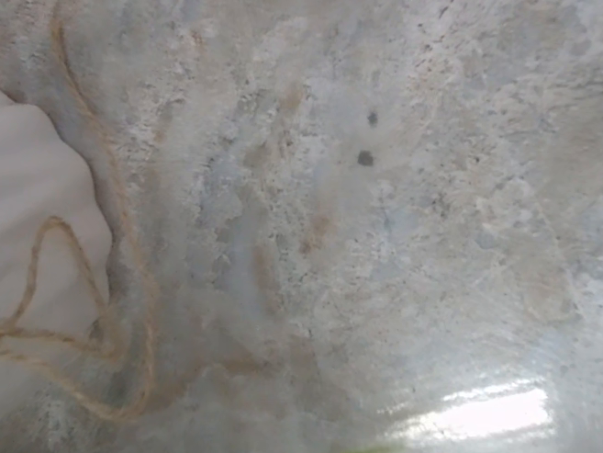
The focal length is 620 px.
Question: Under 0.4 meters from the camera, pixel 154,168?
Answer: yes

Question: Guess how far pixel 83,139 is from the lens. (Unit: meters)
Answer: Approximately 0.196 meters.

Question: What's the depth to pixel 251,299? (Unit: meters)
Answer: It's about 0.193 meters away.

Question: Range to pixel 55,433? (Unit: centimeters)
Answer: That's 23.3 centimeters.

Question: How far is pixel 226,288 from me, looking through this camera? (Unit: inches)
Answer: It's roughly 7.7 inches from the lens.

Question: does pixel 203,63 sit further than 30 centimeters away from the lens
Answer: no

